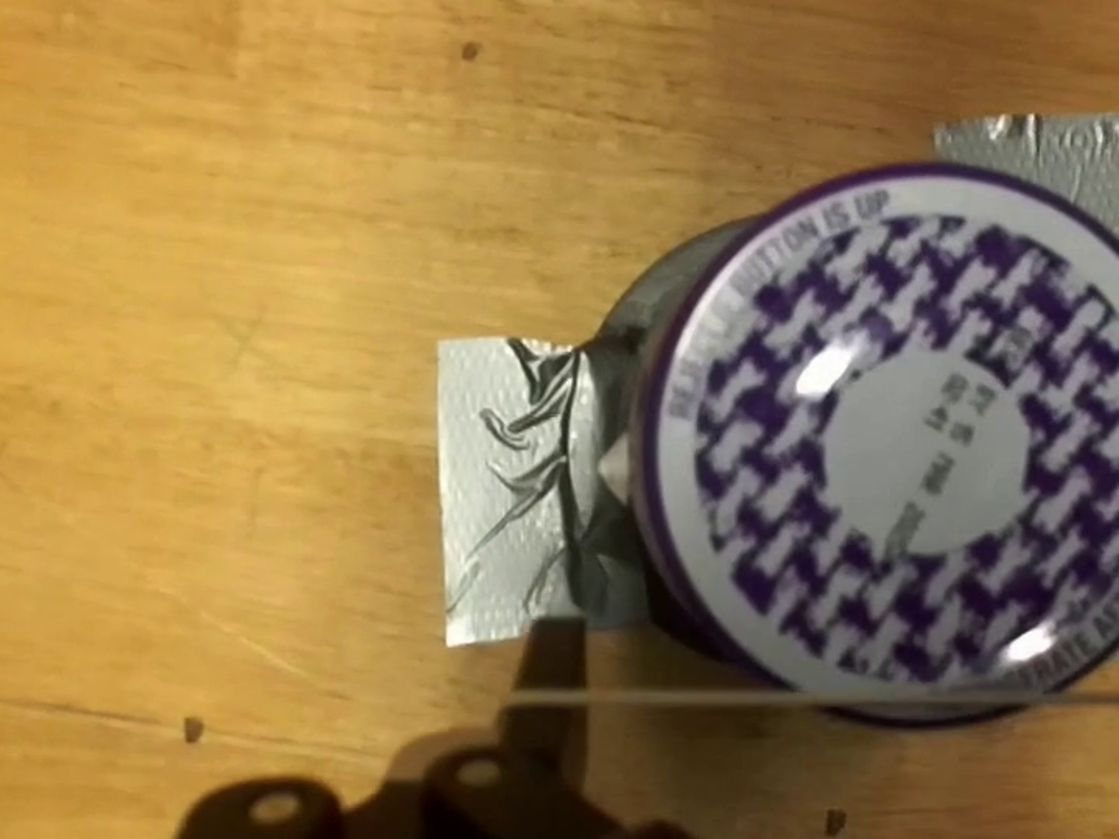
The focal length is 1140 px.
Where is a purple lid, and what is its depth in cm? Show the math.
Location: (917, 427)
Endpoints: (828, 690), (1018, 181)
Size in the image = √((1018 − 828)² + (690 − 181)²) = 543 px
Actual size ≈ 6.3 cm
Distance from the camera = focal length × actual size ÷ size in the image = 1140 × 6.3 ÷ 543 = 13.2 cm
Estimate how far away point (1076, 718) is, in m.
0.276
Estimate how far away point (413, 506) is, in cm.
26.8
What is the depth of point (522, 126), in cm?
26.2
